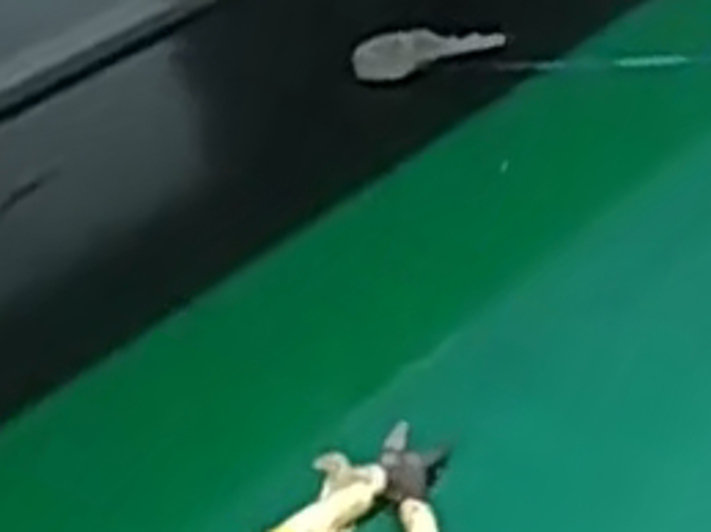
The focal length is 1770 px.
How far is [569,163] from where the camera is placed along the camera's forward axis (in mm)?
888

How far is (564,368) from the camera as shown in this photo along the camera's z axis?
744 millimetres

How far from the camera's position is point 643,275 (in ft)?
2.625

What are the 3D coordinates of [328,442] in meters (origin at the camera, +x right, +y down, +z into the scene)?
(-0.011, 0.069, 0.695)

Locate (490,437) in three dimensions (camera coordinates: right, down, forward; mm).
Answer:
(54, 68, 704)

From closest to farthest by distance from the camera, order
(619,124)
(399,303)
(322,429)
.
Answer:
(322,429) < (399,303) < (619,124)

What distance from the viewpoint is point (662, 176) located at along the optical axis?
874mm

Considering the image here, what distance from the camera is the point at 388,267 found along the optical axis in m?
0.802

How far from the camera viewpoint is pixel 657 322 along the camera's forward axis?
2.526 ft

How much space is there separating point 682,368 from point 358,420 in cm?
14.2

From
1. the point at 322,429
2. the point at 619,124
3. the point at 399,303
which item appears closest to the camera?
the point at 322,429

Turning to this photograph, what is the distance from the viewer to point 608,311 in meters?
0.777

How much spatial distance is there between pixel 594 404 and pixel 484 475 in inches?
2.70

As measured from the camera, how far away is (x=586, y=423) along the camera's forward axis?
0.713 meters

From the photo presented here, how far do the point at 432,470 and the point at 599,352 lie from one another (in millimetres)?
112

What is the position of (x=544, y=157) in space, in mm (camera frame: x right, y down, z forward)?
(96, -55, 893)

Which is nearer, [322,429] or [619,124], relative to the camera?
[322,429]

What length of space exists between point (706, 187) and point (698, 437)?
0.632 ft

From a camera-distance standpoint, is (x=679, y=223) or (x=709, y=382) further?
(x=679, y=223)

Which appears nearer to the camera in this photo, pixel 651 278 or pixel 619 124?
pixel 651 278

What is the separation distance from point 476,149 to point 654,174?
0.092 metres

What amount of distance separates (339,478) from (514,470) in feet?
0.225

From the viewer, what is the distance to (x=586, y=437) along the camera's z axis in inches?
27.69
